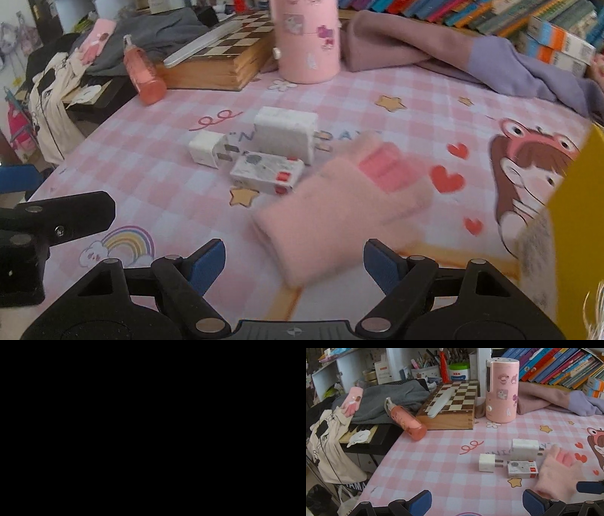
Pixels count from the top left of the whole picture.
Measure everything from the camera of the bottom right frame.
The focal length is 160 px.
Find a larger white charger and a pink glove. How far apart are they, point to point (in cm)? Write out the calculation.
Larger white charger: pixel (525, 448), depth ≈ 28.1 cm
Pink glove: pixel (558, 474), depth ≈ 25.9 cm
Gap across the image ≈ 7.5 cm
Depth gap = 28.1 − 25.9 = 2.2 cm
Distance = √(gap across the image² + depth gap²) = √(7.5² + 2.2²) = 7.8 cm
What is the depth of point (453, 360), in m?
0.61
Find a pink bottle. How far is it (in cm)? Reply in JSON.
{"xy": [406, 422], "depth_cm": 34.8}
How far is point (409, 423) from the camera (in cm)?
34.6
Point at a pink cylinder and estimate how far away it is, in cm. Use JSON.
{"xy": [502, 391], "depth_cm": 35.3}
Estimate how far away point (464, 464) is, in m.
0.31
